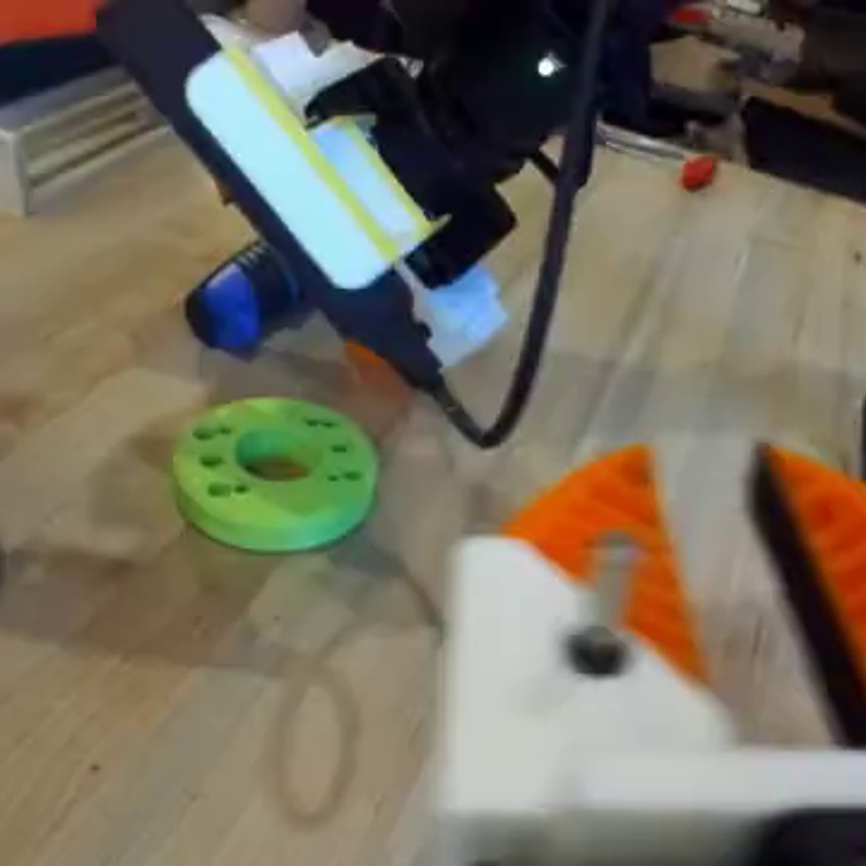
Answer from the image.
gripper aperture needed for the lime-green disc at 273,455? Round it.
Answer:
9 cm
